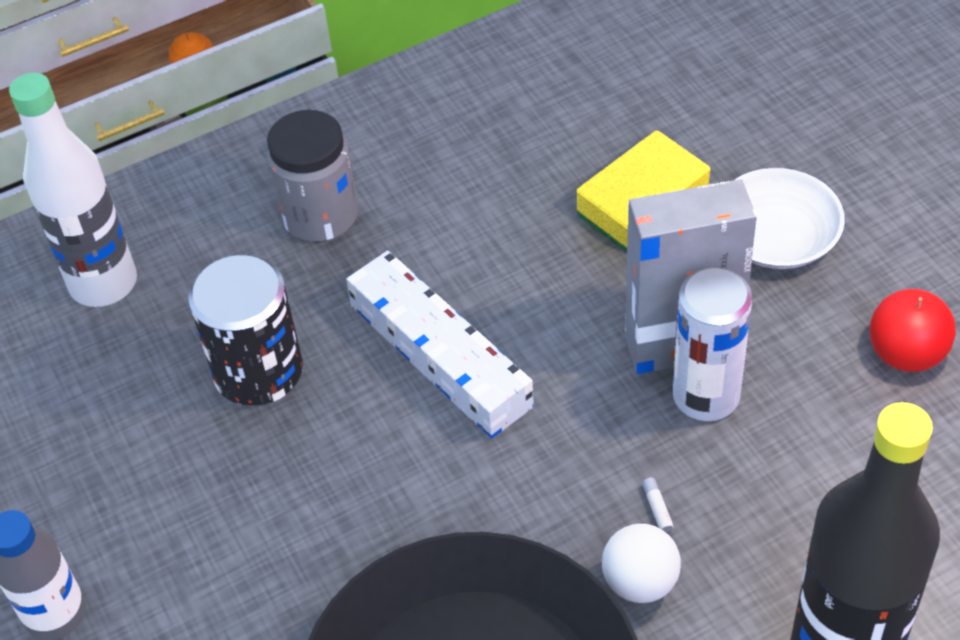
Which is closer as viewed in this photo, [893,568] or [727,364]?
[893,568]

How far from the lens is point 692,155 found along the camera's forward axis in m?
1.424

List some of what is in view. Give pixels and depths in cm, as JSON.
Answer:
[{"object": "box", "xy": [675, 254], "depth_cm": 121.5}, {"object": "can", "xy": [711, 343], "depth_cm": 121.2}]

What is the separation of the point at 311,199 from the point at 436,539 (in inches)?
13.35

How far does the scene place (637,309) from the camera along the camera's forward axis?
126.5 centimetres

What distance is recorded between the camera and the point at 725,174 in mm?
1454

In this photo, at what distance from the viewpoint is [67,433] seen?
132.5cm

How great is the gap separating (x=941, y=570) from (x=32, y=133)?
2.477ft

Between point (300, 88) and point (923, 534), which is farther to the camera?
point (300, 88)

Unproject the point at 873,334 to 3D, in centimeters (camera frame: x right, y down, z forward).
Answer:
(31.0, 1.1, 129.7)

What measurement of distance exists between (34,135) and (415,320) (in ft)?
1.076

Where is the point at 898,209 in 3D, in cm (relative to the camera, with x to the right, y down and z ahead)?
(36.0, -9.5, 141.9)

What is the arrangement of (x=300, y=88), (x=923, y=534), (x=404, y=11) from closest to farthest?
(x=923, y=534) → (x=300, y=88) → (x=404, y=11)

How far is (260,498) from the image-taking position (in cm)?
127.8

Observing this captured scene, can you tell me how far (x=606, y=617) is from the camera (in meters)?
1.163

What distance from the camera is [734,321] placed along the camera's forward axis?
1.195m

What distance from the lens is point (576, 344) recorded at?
4.431ft

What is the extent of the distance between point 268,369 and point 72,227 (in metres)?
0.198
